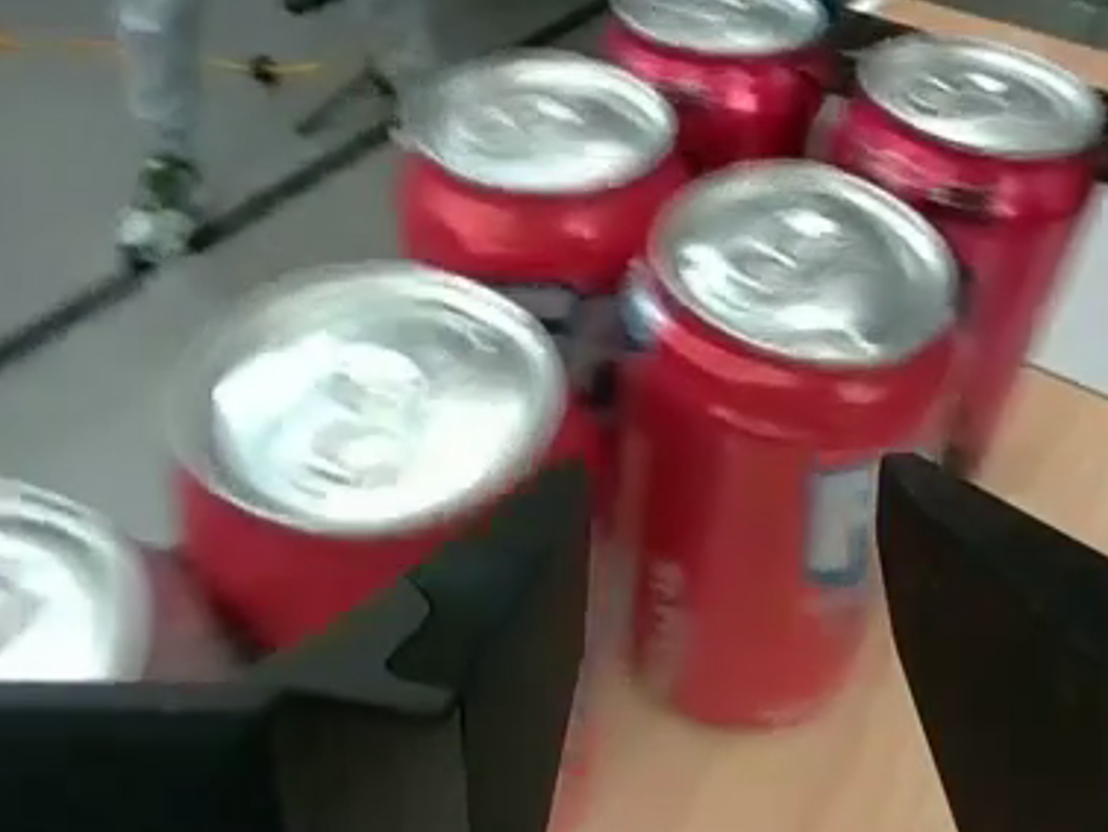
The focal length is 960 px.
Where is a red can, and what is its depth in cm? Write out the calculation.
Pixel: (792, 289)
Edges: (624, 441), (912, 446)
Size in the image = sqrt((912 - 624)**2 + (446 - 441)**2) = 288 px
Actual size ~ 5.2 cm
Depth = focal length * actual size / size in the image = 960 * 5.2 / 288 = 17.3 cm
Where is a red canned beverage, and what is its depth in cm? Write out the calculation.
Pixel: (374, 392)
Edges: (182, 543), (514, 305)
Size in the image = sqrt((514 - 182)**2 + (543 - 305)**2) = 408 px
Actual size ~ 5.9 cm
Depth = focal length * actual size / size in the image = 960 * 5.9 / 408 = 13.9 cm
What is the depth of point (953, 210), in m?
0.208
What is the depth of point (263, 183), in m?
1.986
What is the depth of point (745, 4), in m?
0.253
